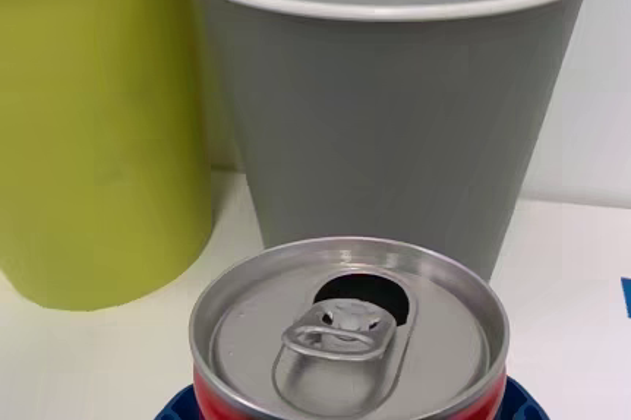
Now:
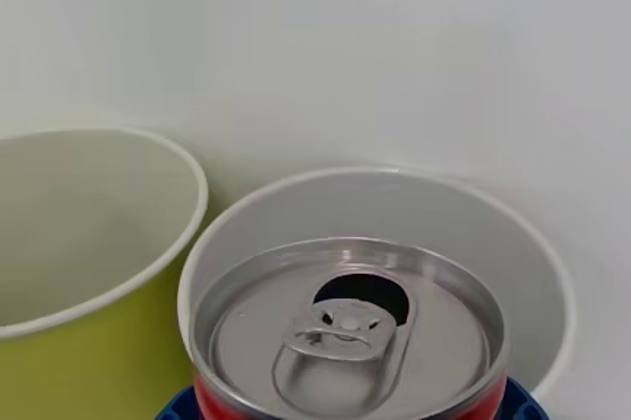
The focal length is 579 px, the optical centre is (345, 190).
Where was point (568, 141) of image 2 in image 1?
out of view
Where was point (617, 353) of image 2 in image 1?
[628, 98]
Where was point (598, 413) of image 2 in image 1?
[611, 183]
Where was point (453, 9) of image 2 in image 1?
out of view
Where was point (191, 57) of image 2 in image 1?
out of view
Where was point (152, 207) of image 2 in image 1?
out of view
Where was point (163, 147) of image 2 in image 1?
out of view
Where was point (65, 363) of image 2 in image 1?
[53, 53]
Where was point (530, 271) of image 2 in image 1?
out of view
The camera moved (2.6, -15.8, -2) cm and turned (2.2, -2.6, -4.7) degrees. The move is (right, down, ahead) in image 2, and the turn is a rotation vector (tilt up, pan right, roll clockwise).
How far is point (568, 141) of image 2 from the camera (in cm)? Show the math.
Match in image 1: out of view, so can't triangulate
Depth by eye ≈ 34.1 cm
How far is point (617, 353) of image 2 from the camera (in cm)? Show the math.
Match in image 1: (628, 98)
Lens distortion: small
With the camera's turn undone = (628, 98) rotated by (-2.2, 2.6, 4.7) degrees = (666, 144)
Shift in y = 144 − 353 = -209 px
Pixels from centre = 144 − 190 = -46 px
Depth = (focal length × move down − pixels from centre × move ahead) / shift = (579 × (-15.8) − (-46) × (-2)) / (-209) = (-9148.2 − 92) / (-209) = -9240.2 / (-209) = 44.2 cm
